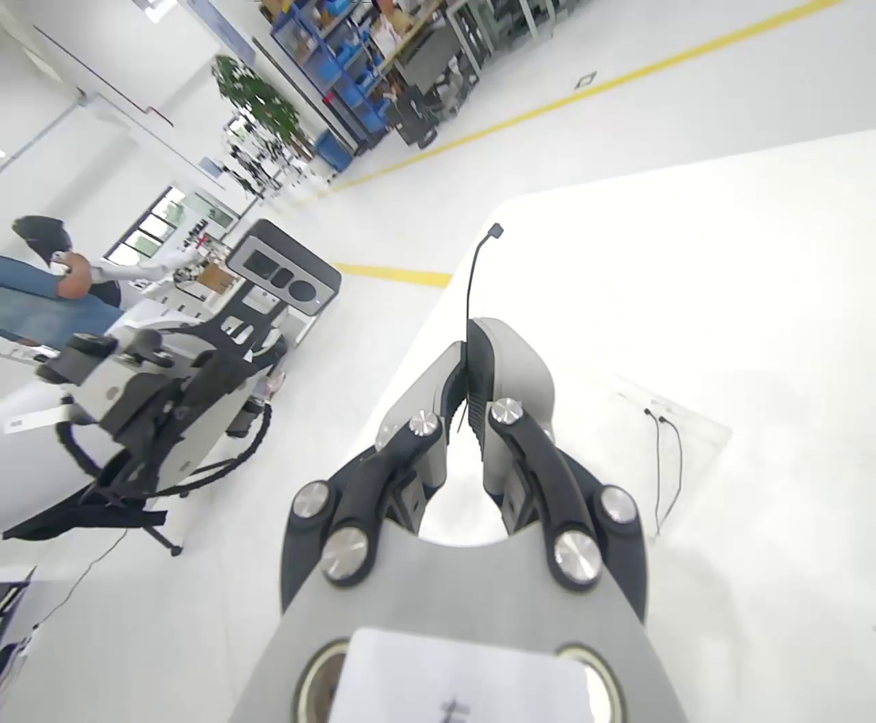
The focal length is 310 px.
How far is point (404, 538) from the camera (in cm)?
5.9
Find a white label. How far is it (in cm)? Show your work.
Location: (397, 676)
Opposite edges: (341, 675), (585, 675)
Apparent size = 585 - 341 = 244 px
Real size ~ 3.4 cm
Distance = focal length * real size / apparent size = 310 * 3.4 / 244 = 4.3 cm
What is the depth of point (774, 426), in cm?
21.3
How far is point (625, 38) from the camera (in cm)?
201.9
